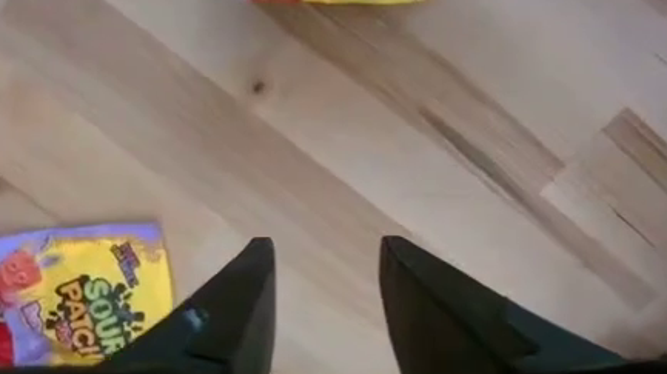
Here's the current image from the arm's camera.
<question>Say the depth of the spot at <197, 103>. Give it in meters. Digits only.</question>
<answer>0.192</answer>
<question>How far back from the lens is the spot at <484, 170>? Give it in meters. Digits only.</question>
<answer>0.201</answer>
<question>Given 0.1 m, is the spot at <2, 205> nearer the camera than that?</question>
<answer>No</answer>
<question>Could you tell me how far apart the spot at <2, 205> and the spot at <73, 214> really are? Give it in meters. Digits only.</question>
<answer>0.032</answer>
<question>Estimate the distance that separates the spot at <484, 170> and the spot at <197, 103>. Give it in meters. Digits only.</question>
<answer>0.114</answer>
